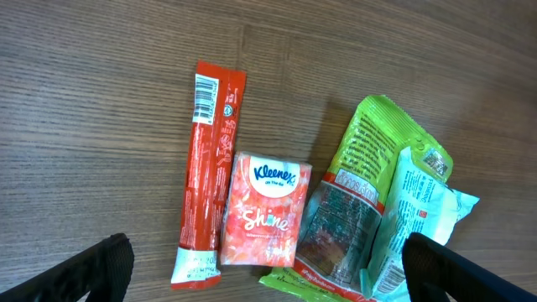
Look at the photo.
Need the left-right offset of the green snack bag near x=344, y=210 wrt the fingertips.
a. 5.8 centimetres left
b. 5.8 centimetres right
b. 5.8 centimetres right
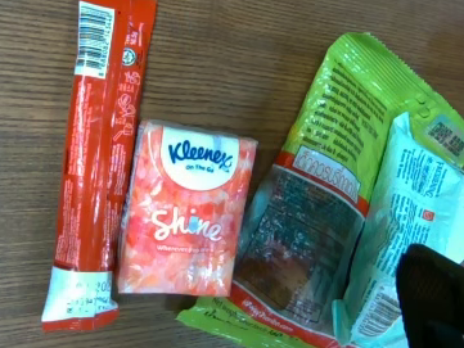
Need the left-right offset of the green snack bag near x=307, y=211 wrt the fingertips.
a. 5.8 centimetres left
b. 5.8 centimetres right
b. 5.8 centimetres right
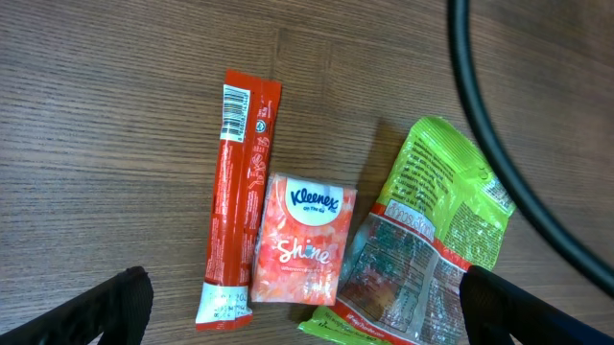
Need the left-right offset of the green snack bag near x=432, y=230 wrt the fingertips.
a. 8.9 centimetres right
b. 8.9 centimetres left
a. 8.9 centimetres right
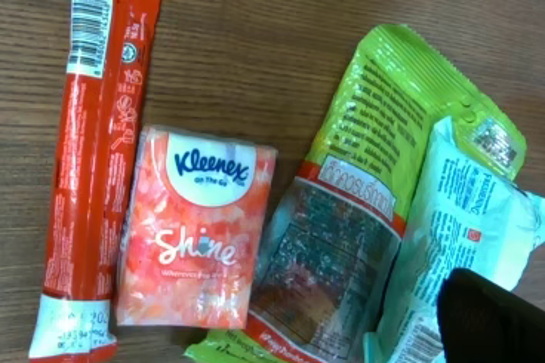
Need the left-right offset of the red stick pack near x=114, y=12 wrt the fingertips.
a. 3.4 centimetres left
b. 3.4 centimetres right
a. 3.4 centimetres left
